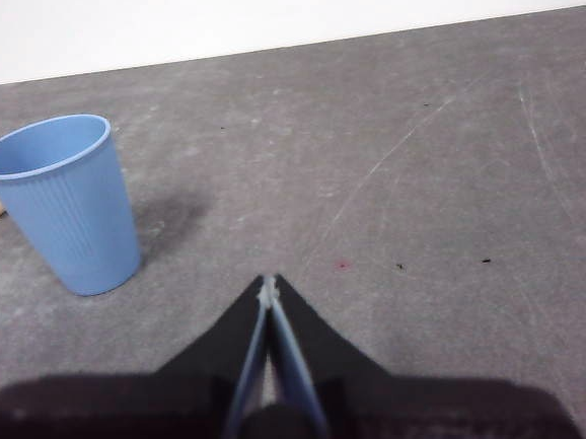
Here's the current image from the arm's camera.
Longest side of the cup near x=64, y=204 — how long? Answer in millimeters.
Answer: Looks like 119 mm.
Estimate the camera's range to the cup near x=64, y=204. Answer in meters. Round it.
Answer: 0.25 m from the camera.
